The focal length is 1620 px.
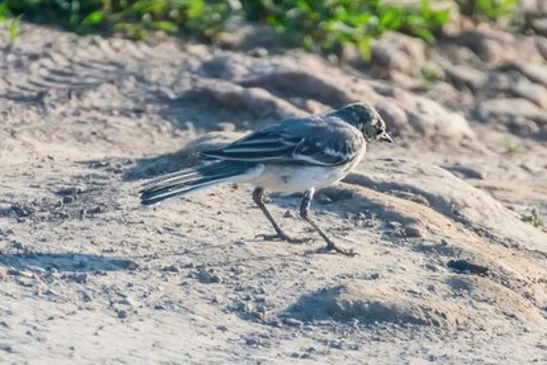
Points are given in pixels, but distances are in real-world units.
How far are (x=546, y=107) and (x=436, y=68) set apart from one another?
0.76m

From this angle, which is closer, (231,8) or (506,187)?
(506,187)

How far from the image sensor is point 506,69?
10.8 metres

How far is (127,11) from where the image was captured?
389 inches

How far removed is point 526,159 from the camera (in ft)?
31.2

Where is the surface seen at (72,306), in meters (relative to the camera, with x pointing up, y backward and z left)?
(-0.46, -6.03, 0.75)

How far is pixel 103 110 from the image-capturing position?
29.4 feet

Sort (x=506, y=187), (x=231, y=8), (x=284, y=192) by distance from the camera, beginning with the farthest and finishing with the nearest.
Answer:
(x=231, y=8) → (x=506, y=187) → (x=284, y=192)

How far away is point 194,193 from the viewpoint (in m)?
6.92

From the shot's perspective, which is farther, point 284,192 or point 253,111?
point 253,111

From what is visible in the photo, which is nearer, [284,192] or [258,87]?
[284,192]

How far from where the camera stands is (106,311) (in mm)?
6026

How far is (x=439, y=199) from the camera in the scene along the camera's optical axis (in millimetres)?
7709

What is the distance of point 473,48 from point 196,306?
17.4 feet

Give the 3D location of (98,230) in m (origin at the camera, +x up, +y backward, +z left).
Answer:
(-0.20, -6.87, 0.74)

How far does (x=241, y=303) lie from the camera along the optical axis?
6.21 meters

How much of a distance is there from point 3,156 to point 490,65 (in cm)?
403

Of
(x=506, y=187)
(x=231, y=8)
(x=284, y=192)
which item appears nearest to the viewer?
(x=284, y=192)

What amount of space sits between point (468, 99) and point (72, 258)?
4.42m

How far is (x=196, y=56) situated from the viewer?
385 inches

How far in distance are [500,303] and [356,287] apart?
61 cm

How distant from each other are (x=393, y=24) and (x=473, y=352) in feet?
15.4

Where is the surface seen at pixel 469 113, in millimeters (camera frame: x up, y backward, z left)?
(433, -10121, -1226)
